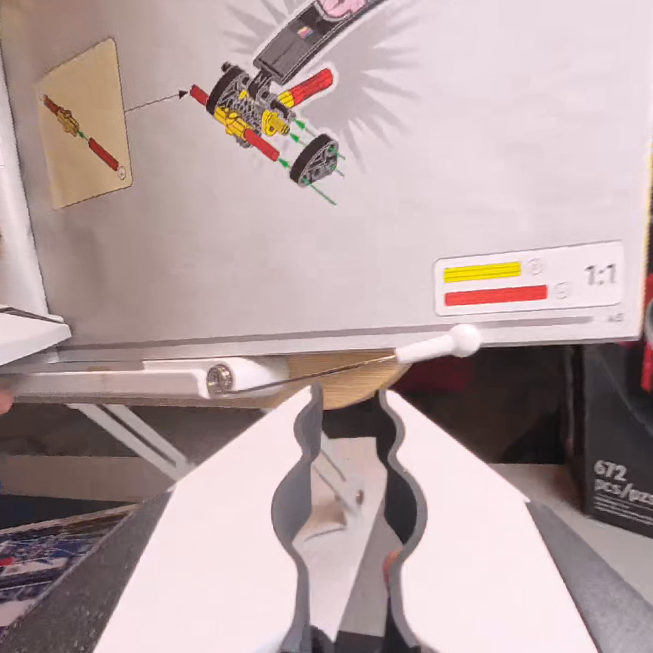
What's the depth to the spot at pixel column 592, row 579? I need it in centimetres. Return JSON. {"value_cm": 7.0}
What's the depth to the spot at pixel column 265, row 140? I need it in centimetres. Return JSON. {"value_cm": 20.0}
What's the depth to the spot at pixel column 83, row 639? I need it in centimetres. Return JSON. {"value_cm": 6.4}
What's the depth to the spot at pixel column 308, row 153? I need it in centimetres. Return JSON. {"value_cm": 19.2}
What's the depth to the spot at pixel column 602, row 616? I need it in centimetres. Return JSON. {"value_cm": 6.4}
